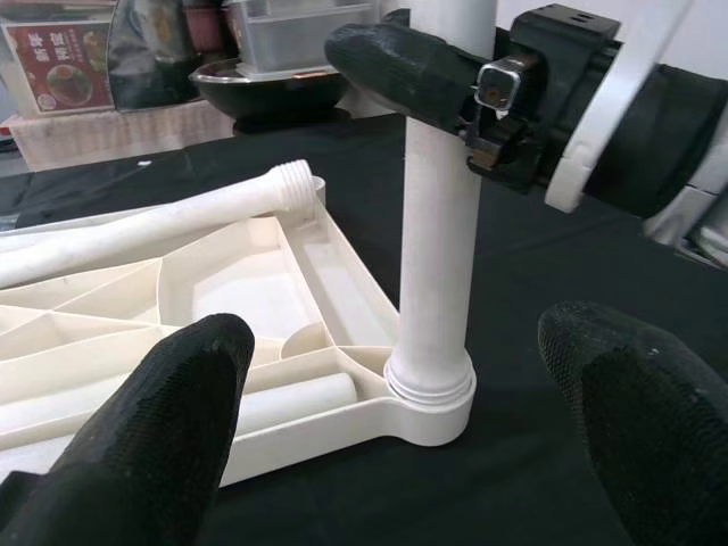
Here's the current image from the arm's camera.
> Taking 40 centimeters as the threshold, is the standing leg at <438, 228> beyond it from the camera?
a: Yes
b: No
b
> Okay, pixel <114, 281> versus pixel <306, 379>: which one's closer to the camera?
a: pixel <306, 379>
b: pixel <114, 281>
a
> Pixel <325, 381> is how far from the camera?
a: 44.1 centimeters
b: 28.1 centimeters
b
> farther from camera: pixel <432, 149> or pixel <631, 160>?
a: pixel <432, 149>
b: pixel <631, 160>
a
